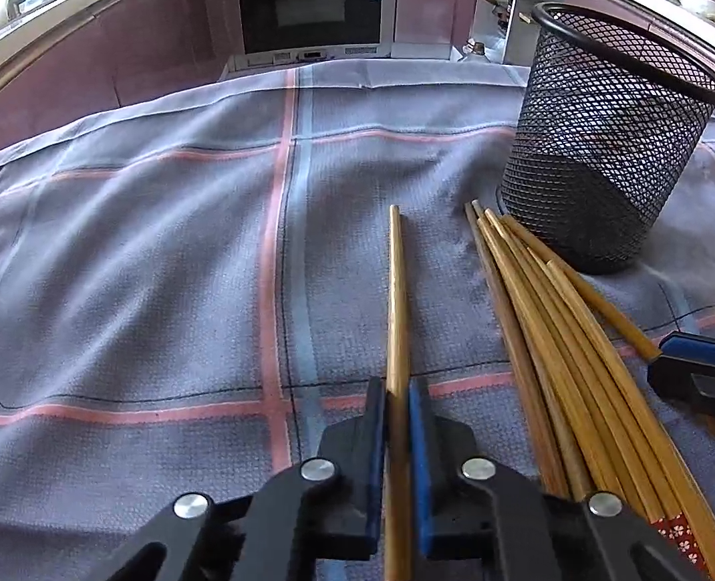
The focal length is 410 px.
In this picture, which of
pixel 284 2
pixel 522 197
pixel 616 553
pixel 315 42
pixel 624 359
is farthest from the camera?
pixel 315 42

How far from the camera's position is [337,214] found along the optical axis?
174 mm

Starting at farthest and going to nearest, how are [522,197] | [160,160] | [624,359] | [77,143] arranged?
1. [77,143]
2. [160,160]
3. [522,197]
4. [624,359]

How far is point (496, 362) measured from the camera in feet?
0.438

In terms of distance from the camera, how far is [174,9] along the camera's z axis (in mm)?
1058

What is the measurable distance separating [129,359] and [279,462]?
67 millimetres

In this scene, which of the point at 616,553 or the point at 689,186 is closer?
the point at 616,553

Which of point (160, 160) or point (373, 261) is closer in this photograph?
point (373, 261)

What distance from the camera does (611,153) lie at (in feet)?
0.397

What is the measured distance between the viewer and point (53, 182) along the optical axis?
19.4 centimetres

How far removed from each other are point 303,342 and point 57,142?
252mm

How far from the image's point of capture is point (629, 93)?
0.330 ft

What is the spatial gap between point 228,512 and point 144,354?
0.266 feet

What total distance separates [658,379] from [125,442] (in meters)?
0.187

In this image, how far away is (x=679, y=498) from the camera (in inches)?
3.60

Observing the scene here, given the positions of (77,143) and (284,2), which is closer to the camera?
(77,143)

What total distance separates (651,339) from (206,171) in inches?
8.74

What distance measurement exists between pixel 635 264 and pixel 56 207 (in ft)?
0.990

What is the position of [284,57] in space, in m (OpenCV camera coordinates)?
(-0.423, -1.262, 1.965)

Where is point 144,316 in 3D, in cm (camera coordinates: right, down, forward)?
(-8.1, 1.0, 14.1)

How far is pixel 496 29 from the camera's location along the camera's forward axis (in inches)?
60.23

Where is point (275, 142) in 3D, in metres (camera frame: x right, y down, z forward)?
(-0.046, -0.080, 0.212)

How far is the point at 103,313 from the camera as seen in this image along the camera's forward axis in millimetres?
142
